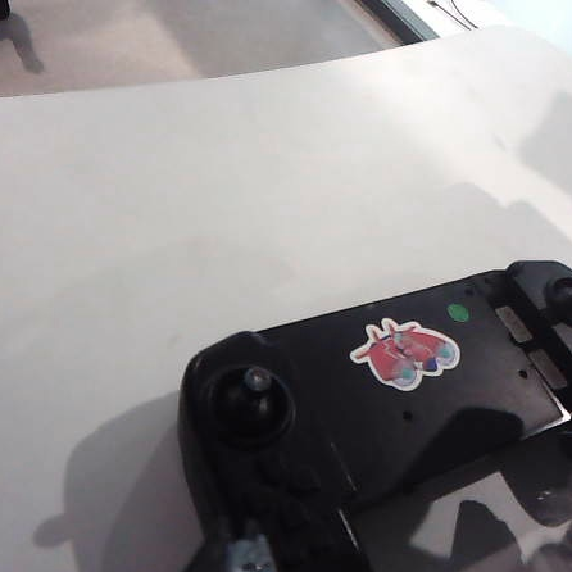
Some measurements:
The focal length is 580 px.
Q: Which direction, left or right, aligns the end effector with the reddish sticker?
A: right
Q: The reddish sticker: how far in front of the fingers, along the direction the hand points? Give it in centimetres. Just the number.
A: 14.7
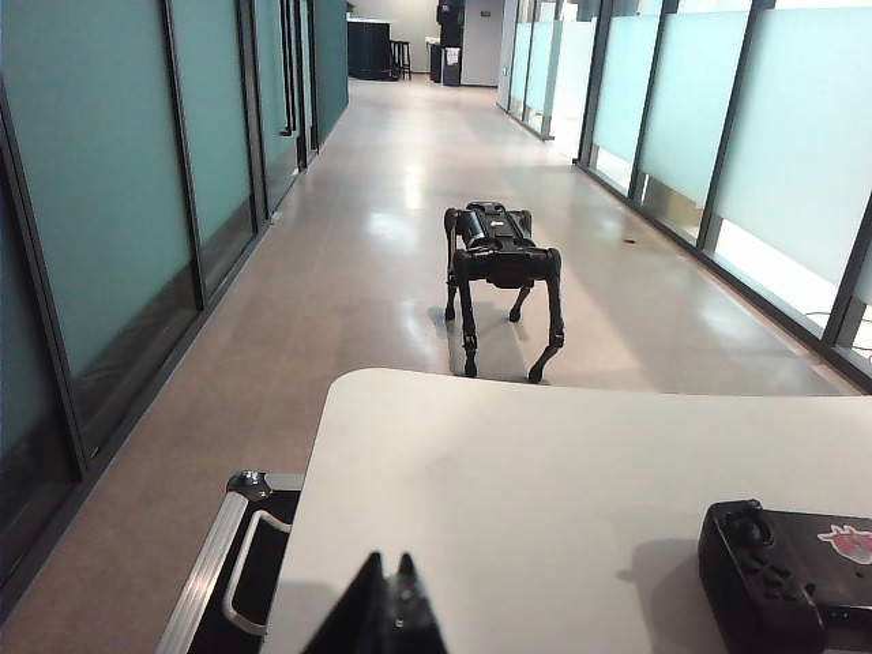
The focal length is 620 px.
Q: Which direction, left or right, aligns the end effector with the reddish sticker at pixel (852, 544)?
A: right
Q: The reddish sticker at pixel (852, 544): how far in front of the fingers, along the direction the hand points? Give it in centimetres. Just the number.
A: 21.8
